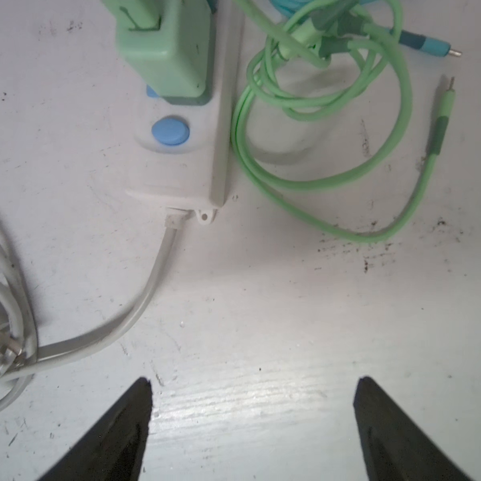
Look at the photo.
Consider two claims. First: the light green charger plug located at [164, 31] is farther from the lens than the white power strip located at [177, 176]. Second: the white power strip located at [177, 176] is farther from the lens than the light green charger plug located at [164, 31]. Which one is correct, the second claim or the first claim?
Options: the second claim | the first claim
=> the second claim
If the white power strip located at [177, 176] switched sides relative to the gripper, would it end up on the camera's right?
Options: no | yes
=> yes
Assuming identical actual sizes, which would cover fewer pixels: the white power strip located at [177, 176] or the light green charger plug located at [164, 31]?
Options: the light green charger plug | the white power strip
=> the white power strip
